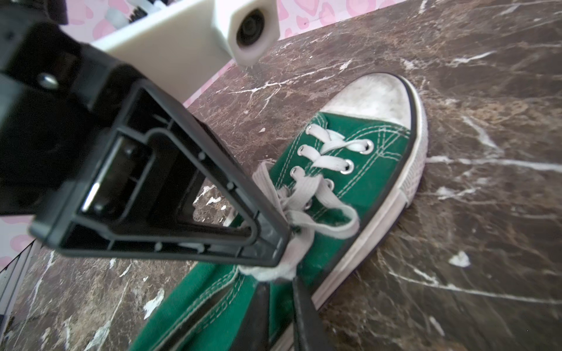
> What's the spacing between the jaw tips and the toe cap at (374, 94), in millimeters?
Roughly 135 millimeters.
